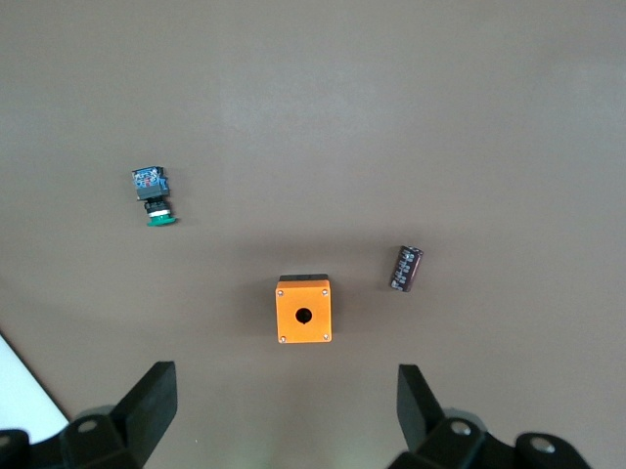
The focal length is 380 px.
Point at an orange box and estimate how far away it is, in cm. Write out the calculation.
Location: (303, 295)
Endpoints: (302, 276), (305, 342)
Size in pixels = √((305 − 302)² + (342 − 276)²) = 66 px
Physical size ≈ 9.1 cm
Distance from the camera = focal length × physical size / size in pixels = 380 × 9.1 / 66 = 52.4 cm
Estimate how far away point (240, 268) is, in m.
0.557
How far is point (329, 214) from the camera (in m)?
0.542
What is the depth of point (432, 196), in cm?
53.8
